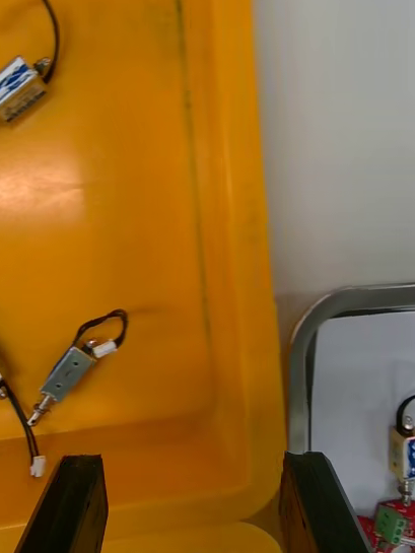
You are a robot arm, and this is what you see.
Identify the one closer to the camera: pixel (233, 123) or pixel (10, 456).
Answer: pixel (233, 123)
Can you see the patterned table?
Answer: no
how far apart pixel (345, 149) and pixel (89, 108)
Answer: roughly 5.7 in
